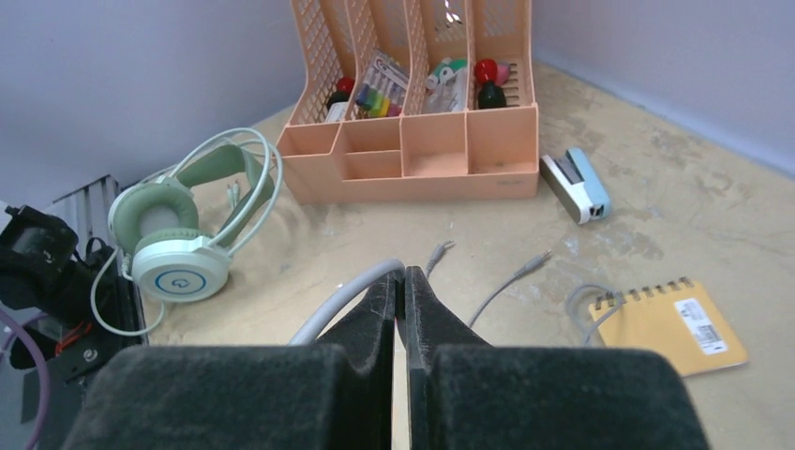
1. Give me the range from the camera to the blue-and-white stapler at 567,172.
around 48.9 cm
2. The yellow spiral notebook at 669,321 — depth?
around 36.7 cm
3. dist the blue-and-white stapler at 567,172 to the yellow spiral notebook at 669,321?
around 20.0 cm
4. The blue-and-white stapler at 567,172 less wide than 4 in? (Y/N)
Y
